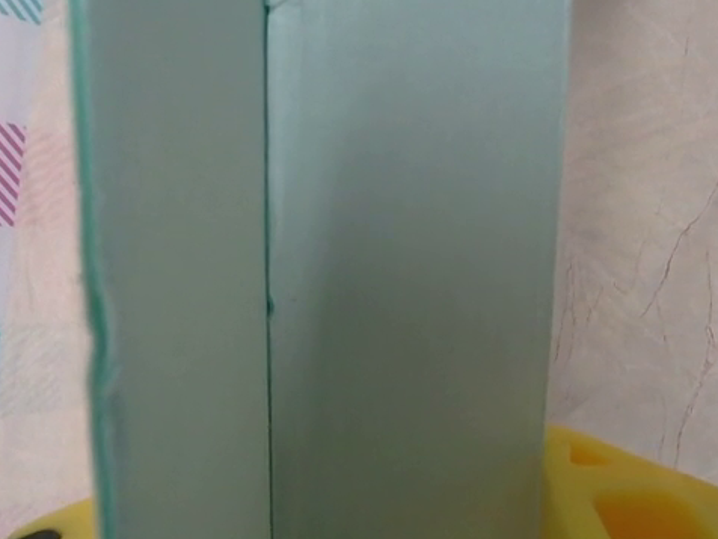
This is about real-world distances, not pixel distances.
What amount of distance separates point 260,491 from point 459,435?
23 mm

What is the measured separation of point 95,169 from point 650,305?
16.5cm

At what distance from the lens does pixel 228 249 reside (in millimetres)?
58

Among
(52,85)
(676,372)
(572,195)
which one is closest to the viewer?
(676,372)

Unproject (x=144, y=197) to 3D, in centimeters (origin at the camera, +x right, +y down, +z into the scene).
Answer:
(-1.9, -0.6, 5.3)

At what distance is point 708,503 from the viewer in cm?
6.6

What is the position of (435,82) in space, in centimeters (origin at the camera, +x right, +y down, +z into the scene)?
(0.8, -2.0, 6.3)

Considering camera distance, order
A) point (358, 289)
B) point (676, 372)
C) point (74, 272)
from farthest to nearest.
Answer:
point (74, 272) → point (676, 372) → point (358, 289)

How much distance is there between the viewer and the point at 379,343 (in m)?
0.065

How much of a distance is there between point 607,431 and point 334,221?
0.505 feet

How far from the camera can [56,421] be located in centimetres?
44.7

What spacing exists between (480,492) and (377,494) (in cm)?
1.3

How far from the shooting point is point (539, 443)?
0.069 m

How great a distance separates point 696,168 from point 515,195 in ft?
0.423

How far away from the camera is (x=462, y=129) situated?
0.210 feet

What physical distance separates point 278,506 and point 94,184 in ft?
0.128

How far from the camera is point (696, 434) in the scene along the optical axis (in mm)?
164

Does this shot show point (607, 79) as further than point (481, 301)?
Yes

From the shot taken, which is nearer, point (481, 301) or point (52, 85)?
point (481, 301)

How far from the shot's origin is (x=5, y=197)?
1.713 ft

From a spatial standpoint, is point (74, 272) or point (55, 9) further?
point (55, 9)

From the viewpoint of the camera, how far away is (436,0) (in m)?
0.062

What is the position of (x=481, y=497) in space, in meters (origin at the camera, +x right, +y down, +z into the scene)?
(0.015, 0.027, 0.071)
